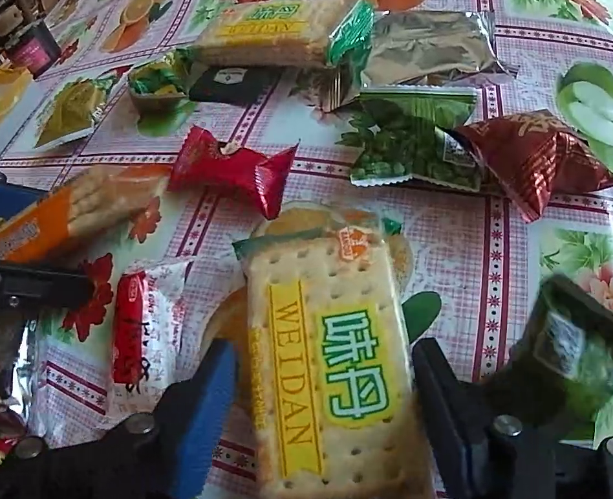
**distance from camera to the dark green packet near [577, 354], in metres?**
~0.076 metres.

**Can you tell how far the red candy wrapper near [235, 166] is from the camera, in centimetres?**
~15.8 centimetres.

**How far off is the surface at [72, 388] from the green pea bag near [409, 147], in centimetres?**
~16.9 centimetres.

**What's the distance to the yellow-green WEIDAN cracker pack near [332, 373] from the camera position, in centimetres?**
~10.6 centimetres.

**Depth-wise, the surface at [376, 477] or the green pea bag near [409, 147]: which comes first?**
The surface at [376, 477].

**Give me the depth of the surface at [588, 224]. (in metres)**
~0.132 metres.

